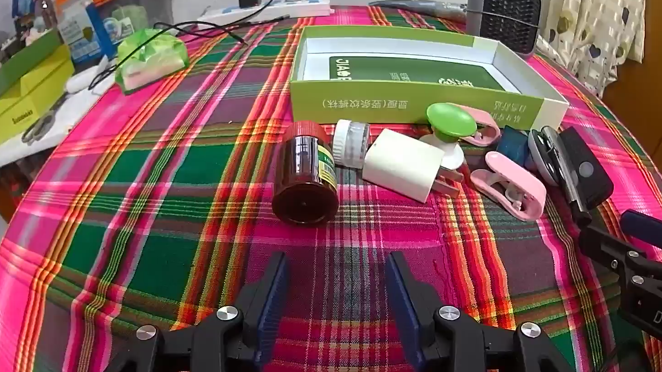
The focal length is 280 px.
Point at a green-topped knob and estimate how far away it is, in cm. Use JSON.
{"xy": [451, 124], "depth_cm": 15.3}
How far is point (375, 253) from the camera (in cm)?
13.1
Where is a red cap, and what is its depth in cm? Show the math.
Pixel: (305, 130)
Endpoints: (286, 129), (327, 134)
Apparent size = sqrt((327 - 286)^2 + (134 - 129)^2) = 41 px
True size: about 2.3 cm
Depth = focal length * true size / apparent size = 280 * 2.3 / 41 = 15.7 cm
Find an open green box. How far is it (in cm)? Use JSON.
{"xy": [410, 103], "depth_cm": 18.5}
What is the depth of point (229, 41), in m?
0.35
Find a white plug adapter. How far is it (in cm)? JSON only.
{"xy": [403, 165], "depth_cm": 14.4}
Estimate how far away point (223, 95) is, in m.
0.24
